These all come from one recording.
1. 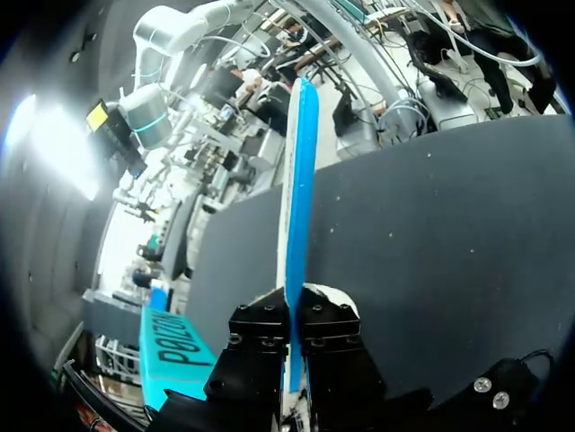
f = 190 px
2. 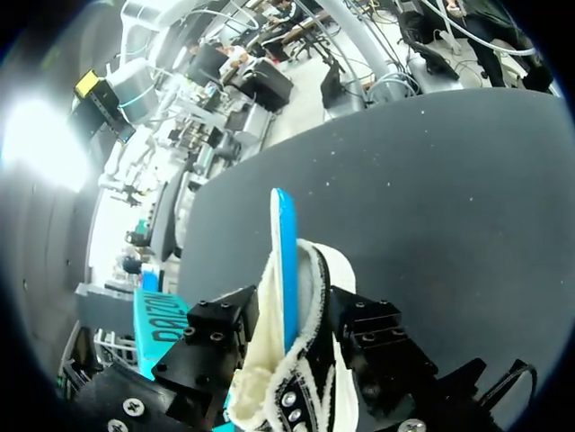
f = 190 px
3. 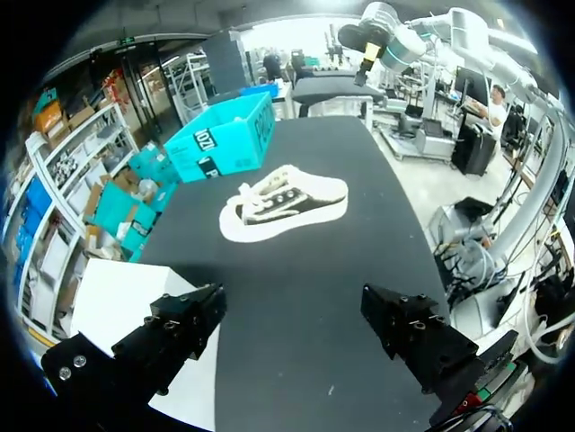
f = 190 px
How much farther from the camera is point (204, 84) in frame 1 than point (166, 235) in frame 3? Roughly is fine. 132 inches
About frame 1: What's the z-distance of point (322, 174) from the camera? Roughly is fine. 11 inches
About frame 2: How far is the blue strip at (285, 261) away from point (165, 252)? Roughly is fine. 47 inches
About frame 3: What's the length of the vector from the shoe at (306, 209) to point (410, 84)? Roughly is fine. 158 inches
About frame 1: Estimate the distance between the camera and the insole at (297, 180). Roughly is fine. 3 inches
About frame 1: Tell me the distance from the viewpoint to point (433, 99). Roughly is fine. 23 inches
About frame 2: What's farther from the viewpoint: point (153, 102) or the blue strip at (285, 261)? Point (153, 102)
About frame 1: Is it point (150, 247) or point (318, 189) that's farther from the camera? Point (150, 247)
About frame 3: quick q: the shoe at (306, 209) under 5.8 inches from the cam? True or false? False
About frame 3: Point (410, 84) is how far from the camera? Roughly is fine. 95 inches
